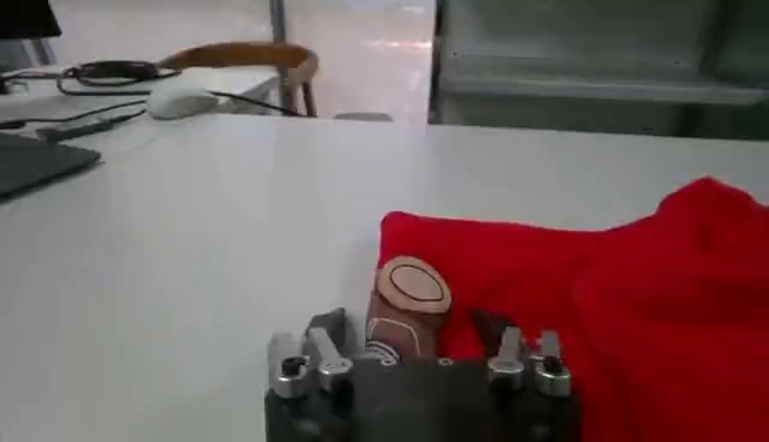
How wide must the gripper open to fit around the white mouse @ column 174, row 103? 4.4 cm
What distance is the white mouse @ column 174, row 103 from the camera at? 58.1 cm
